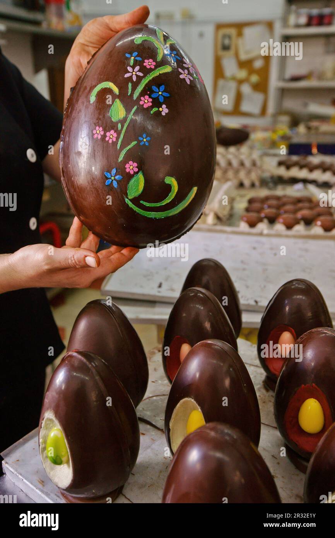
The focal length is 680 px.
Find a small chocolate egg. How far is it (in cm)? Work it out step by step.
Pixel: (87, 430)
Opposite edges: (81, 351), (93, 501)
Apparent size = sqrt((93 - 81)**2 + (501 - 351)**2) = 150 px
Physical size ~ 19.3 cm
Distance = focal length * physical size / apparent size = 680 * 19.3 / 150 = 87.5 cm
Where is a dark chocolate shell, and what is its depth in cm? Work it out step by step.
Pixel: (139, 140)
Opposite edges: (135, 245), (143, 24)
Apparent size = sqrt((143 - 135)**2 + (245 - 24)**2) = 221 px
Physical size ~ 30.7 cm
Distance = focal length * physical size / apparent size = 680 * 30.7 / 221 = 94.5 cm
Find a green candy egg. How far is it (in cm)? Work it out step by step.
Pixel: (56, 448)
Opposite edges: (53, 427), (59, 465)
Apparent size = sqrt((59 - 53)**2 + (465 - 427)**2) = 38 px
Physical size ~ 4.8 cm
Distance = focal length * physical size / apparent size = 680 * 4.8 / 38 = 85.9 cm
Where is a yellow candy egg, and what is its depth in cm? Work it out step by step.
Pixel: (311, 416)
Opposite edges: (310, 398), (312, 433)
Apparent size = sqrt((312 - 310)**2 + (433 - 398)**2) = 35 px
Physical size ~ 4.8 cm
Distance = focal length * physical size / apparent size = 680 * 4.8 / 35 = 93.3 cm
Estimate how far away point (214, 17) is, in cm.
484.7
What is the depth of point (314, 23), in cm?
428.9
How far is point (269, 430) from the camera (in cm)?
103.4
